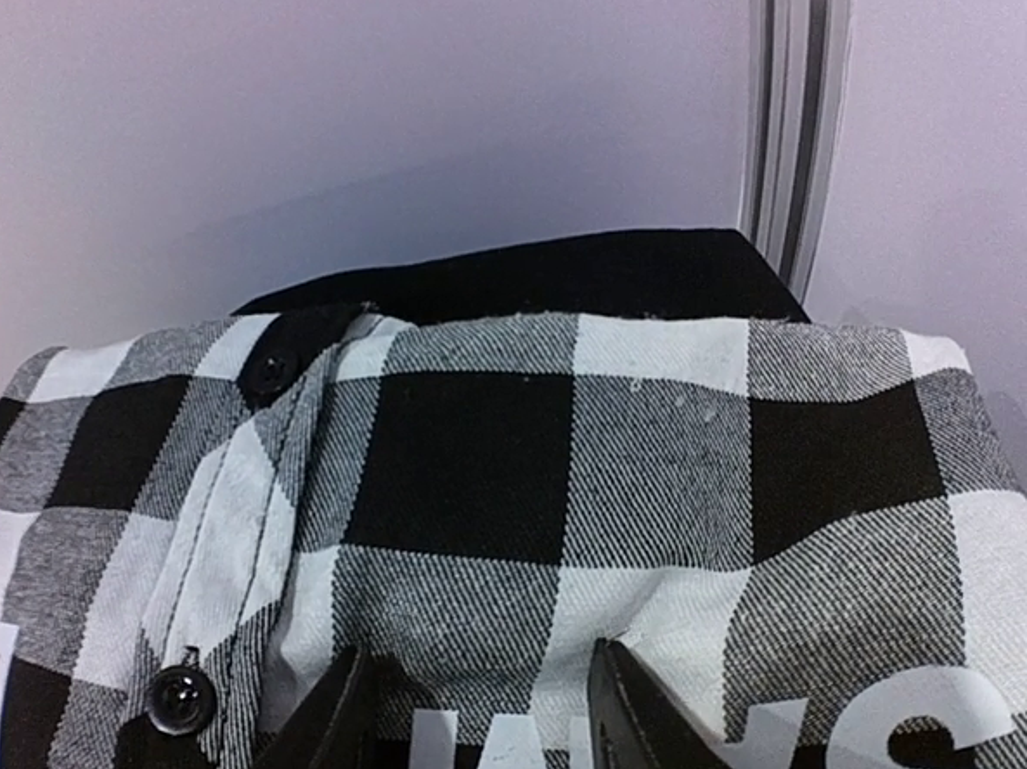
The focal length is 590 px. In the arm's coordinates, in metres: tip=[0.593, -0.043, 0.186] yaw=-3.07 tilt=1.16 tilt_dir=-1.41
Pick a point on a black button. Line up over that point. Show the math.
Black button: pixel (182, 691)
Where the gripper would land: (482, 673)
Error right in the picture ≈ -0.047 m
Error up in the picture ≈ -0.010 m
Picture right, in the arm's axes = (cos(yaw), sin(yaw)) = (cos(-3.07), sin(-3.07)) = (-0.997, -0.072)
Picture up, in the arm's axes = (-sin(yaw), cos(yaw)) = (0.072, -0.997)
Move = error right × picture right + error up × picture up = -0.047 × (-0.997, -0.072) + (-0.010) × (0.072, -0.997) = (0.046, 0.013) m
Target = tip + move = (0.593, -0.043) + (0.046, 0.013) = (0.639, -0.030) m
Distance to move = √(0.046² + 0.013²) = 0.048 m
Lined up already (within 0.02 m)? 0.048 ≥ 0.02, so no
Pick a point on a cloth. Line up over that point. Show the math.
Cloth: pixel (775, 504)
Where the gripper would land: (482, 673)
Error right in the picture ≈ 0.053 m
Error up in the picture ≈ 0.019 m
Picture right, in the arm's axes = (cos(yaw), sin(yaw)) = (cos(-3.07), sin(-3.07)) = (-0.997, -0.072)
Picture up, in the arm's axes = (-sin(yaw), cos(yaw)) = (0.072, -0.997)
Move = error right × picture right + error up × picture up = 0.053 × (-0.997, -0.072) + 0.019 × (0.072, -0.997) = (-0.051, -0.023) m
Target = tip + move = (0.593, -0.043) + (-0.051, -0.023) = (0.542, -0.066) m
Distance to move = √((-0.051)² + (-0.023)²) = 0.056 m
Lined up already (within 0.02 m)? 0.056 ≥ 0.02, so no
